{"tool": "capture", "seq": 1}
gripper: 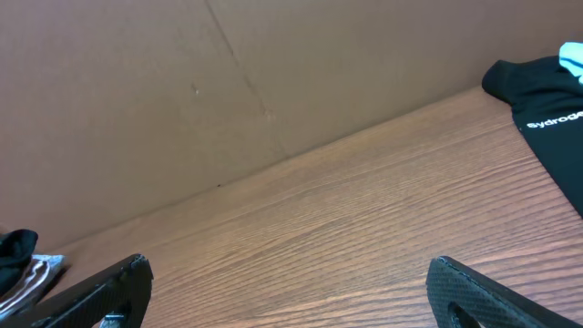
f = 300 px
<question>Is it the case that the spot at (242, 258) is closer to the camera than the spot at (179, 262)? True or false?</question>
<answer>true</answer>
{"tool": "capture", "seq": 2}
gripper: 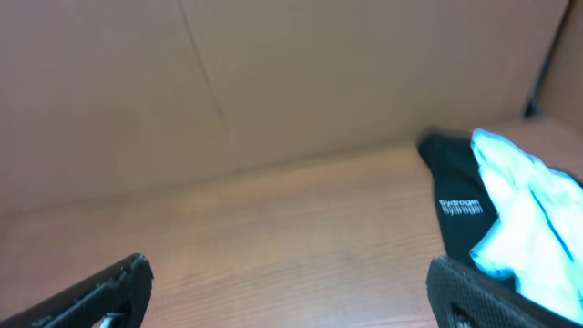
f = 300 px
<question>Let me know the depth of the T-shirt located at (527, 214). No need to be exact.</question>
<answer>436 mm</answer>
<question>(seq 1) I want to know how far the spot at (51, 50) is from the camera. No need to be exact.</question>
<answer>540 mm</answer>
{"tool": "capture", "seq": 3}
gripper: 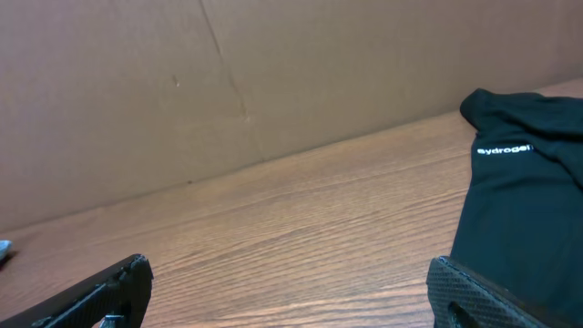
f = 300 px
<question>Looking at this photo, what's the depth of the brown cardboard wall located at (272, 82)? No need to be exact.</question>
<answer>567 mm</answer>
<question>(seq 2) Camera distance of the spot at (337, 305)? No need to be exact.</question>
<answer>414 mm</answer>
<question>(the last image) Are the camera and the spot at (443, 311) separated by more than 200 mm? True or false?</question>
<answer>false</answer>
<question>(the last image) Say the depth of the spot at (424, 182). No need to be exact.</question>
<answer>416 mm</answer>
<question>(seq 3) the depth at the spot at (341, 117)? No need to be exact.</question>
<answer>604 mm</answer>
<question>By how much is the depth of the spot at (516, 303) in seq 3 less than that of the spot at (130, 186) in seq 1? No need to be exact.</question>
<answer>653 mm</answer>
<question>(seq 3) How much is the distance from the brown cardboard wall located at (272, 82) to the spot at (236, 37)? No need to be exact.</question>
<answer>102 mm</answer>
